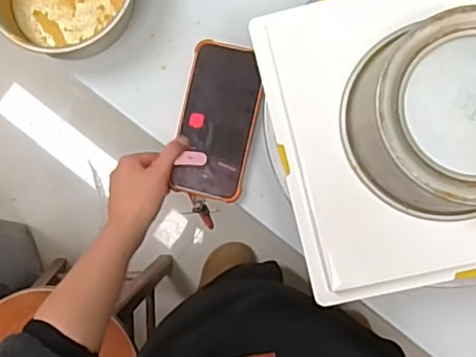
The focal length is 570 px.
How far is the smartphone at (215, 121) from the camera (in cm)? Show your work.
Edges: (234, 45), (201, 197)
Actual size across the line of sight ≈ 16.8 cm
Size in the image = √((234 − 201)² + (197 − 45)²) = 156 px
Depth = focal length × actual size ÷ size in the image = 570 × 16.8 ÷ 156 = 61.4 cm
